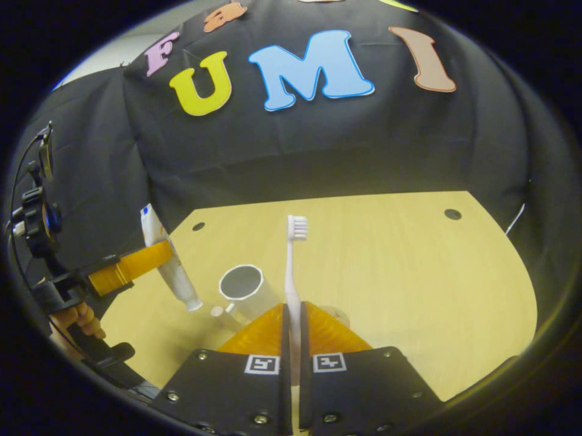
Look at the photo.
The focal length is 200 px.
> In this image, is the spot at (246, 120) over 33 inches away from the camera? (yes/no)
No
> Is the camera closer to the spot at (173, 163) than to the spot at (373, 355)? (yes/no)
No
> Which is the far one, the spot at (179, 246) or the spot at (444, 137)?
spot at (179, 246)
